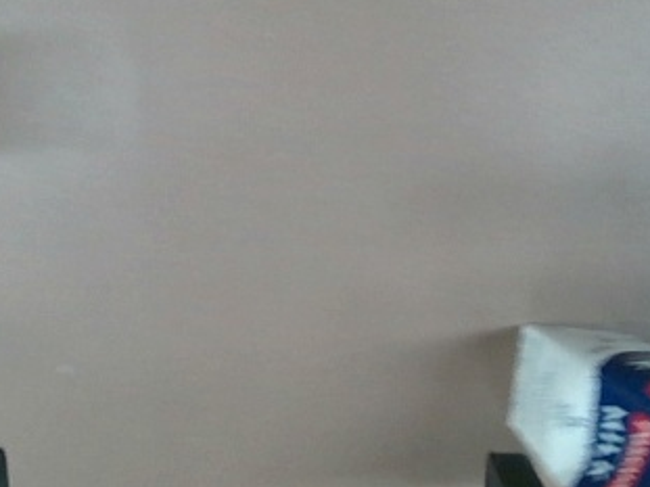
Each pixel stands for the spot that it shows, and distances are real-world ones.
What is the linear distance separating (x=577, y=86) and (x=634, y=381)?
0.211 metres

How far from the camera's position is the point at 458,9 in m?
0.523

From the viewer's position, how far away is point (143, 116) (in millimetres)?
522

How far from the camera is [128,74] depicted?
0.518 metres

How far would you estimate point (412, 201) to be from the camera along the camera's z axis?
0.538m

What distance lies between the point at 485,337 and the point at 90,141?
0.961 feet

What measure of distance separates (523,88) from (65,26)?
0.990 feet

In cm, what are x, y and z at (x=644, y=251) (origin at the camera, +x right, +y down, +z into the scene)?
(21.4, 0.5, 55.0)

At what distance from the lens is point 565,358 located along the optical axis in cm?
47.9

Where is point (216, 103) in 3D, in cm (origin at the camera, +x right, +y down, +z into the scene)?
(-7.1, -9.2, 52.3)

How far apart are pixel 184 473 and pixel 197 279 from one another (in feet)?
0.437

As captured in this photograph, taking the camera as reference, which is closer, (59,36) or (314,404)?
(59,36)

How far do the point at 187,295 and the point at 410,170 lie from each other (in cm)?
17.0

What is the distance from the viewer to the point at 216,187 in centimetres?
53.0

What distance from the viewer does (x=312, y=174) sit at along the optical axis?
20.96 inches

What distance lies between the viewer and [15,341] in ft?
1.762

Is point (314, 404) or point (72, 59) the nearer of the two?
point (72, 59)

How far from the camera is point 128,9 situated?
513mm

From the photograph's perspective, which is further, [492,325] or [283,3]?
[492,325]

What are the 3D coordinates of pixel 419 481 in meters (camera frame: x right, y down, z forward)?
(0.063, 0.161, 0.563)

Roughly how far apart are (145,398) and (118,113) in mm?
190
